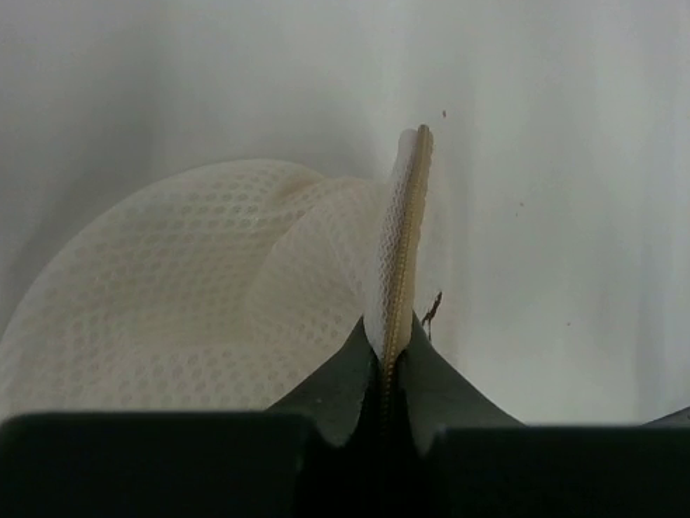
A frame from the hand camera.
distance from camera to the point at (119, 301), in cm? approx. 17.9 cm
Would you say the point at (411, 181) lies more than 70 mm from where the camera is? yes
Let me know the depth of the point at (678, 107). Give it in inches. approx. 18.7 in
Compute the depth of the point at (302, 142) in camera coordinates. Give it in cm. approx. 22.8 cm
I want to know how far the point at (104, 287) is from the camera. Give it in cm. approx. 17.7 cm
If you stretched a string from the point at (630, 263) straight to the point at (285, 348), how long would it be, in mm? approx. 340 mm
